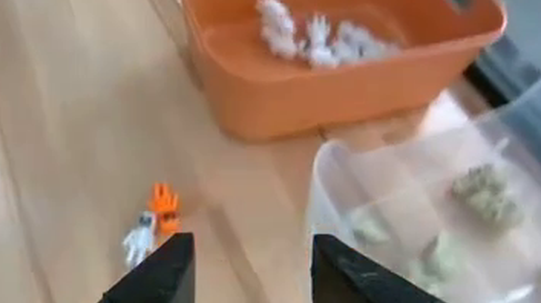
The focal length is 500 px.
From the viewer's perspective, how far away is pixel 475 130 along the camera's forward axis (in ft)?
1.280

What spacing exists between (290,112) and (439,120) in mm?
133

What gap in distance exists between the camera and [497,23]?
35.3cm

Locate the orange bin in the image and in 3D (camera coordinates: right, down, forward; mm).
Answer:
(342, 37), at (57, -92, 420)

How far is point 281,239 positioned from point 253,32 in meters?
0.183

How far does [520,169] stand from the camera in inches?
14.65

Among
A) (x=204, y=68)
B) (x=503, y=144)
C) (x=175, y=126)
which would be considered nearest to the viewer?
(x=204, y=68)

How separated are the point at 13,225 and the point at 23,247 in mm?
17

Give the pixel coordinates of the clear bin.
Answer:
(526, 234)

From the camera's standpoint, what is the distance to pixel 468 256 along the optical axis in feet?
1.066

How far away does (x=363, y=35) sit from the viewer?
1.368 ft

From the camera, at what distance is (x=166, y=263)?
3.36 inches

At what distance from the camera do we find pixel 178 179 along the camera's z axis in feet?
1.081

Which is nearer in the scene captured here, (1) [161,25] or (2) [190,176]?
(2) [190,176]

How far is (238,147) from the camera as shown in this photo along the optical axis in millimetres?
352

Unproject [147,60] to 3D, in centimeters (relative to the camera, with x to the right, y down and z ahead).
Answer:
(-9.8, -7.2, 39.0)

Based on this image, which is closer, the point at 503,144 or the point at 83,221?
the point at 83,221

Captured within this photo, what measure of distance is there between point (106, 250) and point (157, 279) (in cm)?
23.2

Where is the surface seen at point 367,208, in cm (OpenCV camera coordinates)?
(6.2, 3.8, 33.6)
